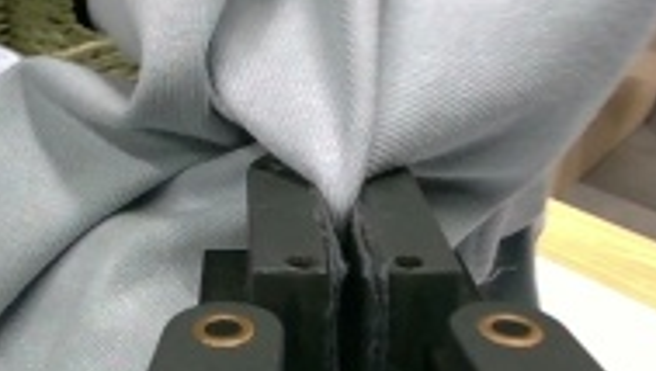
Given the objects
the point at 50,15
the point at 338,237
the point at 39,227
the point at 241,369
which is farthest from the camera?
the point at 50,15

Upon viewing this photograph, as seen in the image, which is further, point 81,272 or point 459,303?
point 81,272

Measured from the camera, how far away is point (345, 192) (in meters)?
0.10

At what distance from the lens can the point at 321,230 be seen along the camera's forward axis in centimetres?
9.0

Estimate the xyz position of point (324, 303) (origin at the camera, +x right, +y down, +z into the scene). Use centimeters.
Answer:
(-0.1, 1.3, 8.1)

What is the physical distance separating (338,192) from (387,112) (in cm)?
1.3

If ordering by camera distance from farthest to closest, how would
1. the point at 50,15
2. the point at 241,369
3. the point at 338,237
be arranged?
the point at 50,15
the point at 338,237
the point at 241,369

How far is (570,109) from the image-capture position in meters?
0.11

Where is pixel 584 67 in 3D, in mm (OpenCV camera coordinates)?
(34, -16, 103)

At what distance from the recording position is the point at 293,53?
10.5cm

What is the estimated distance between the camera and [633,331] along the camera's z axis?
39.6 cm

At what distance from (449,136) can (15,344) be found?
0.08 meters

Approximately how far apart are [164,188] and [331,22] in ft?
0.15

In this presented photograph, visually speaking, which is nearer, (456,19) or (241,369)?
(241,369)

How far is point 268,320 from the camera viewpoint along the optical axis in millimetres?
74

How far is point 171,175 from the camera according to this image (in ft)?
0.41

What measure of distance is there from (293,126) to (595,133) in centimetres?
176.3

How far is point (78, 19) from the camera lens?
518 millimetres

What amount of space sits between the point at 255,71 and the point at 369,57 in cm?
1.8

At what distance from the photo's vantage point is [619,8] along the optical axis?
0.10 metres

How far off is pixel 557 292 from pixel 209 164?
330 millimetres

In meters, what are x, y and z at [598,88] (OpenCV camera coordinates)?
(0.037, -0.014, 0.108)

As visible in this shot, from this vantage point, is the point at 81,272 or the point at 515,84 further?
the point at 81,272
